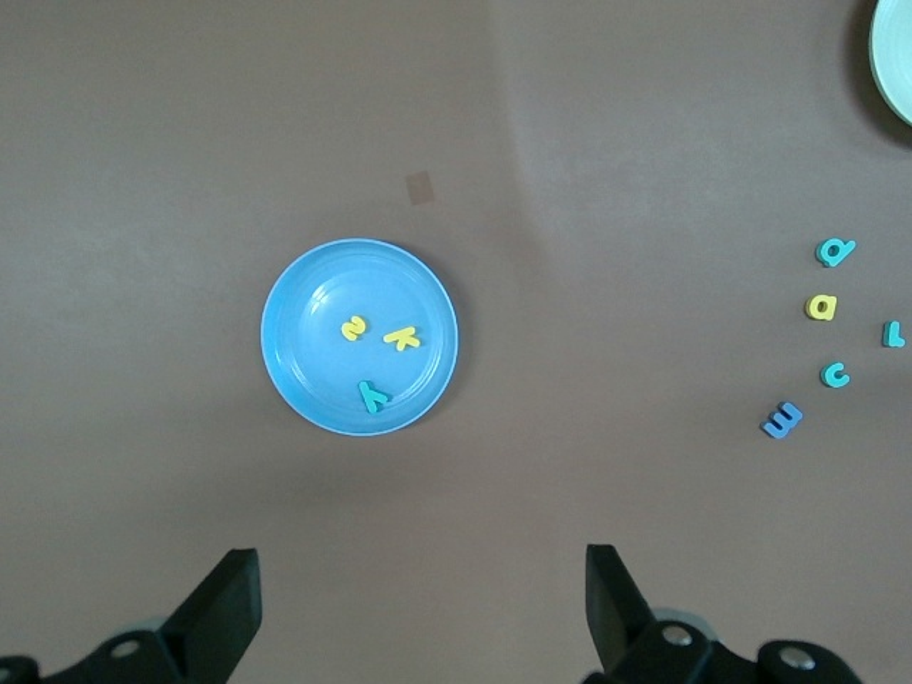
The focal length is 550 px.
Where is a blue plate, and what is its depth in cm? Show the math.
Location: (304, 372)
Edges: (261, 337), (459, 337)
Size in pixels = 459 - 261 = 198 px
Real size ~ 19.9 cm
Depth = focal length * real size / size in pixels = 550 * 19.9 / 198 = 55.3 cm
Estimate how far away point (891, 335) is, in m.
0.547
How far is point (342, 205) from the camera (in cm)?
55.6
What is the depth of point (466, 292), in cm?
56.4
